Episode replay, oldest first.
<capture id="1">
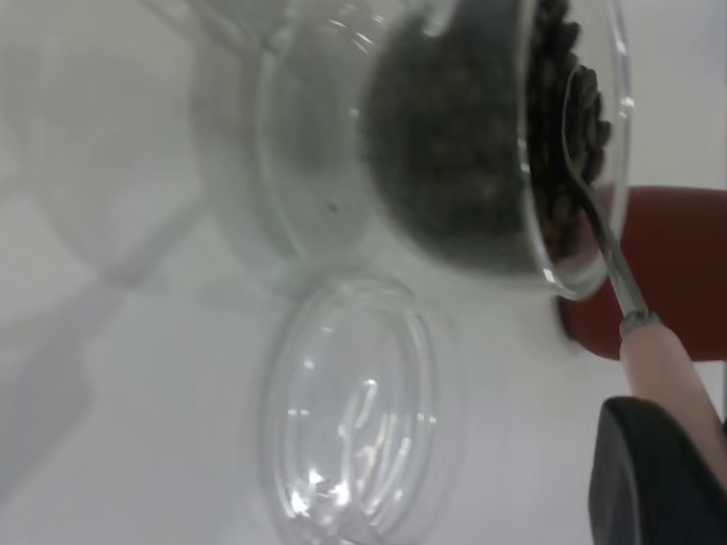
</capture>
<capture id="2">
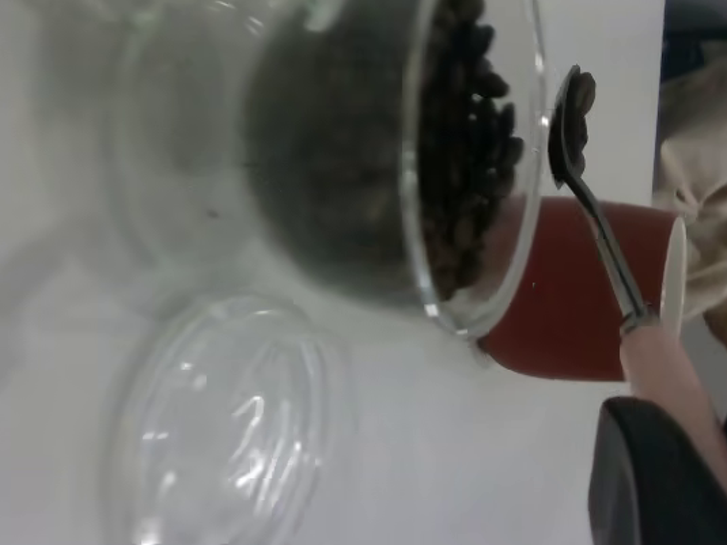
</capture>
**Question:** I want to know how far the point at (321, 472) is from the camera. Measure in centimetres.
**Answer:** Approx. 29.5 centimetres.

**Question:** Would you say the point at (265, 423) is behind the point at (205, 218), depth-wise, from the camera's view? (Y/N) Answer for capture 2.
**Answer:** Y.

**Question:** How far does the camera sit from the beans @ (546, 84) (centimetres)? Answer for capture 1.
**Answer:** Approx. 21.0 centimetres.

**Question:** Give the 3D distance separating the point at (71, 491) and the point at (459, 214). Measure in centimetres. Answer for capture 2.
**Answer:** Approx. 11.1 centimetres.

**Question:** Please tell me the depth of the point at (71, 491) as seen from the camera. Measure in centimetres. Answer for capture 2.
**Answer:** Approx. 19.4 centimetres.

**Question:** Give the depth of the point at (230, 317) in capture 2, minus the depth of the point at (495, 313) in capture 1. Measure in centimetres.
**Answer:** -13.0 centimetres.

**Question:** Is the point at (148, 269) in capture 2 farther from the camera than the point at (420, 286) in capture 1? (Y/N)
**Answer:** N.

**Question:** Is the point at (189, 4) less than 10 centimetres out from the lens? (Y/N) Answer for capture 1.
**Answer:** N.

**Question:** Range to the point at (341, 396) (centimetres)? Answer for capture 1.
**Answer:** Approx. 26.5 centimetres.

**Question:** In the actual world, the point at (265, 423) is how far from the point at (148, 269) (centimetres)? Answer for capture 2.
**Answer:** Approx. 7.3 centimetres.

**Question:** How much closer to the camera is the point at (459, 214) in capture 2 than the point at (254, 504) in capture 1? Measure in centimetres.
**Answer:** 3.7 centimetres.

